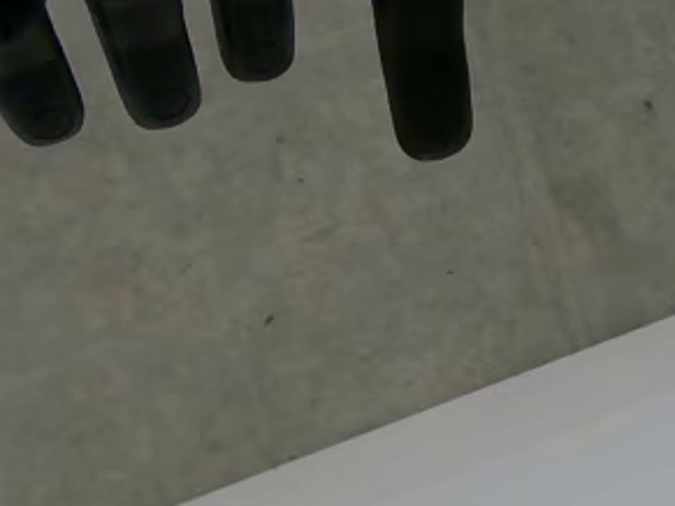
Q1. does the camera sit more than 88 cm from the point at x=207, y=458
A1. Nope.

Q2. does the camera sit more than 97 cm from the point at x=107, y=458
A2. Nope.

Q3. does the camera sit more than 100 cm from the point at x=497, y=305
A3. Nope.

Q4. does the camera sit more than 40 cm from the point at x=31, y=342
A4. Yep.

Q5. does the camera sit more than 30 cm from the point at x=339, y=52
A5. Yep.

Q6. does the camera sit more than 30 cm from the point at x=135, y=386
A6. Yep.

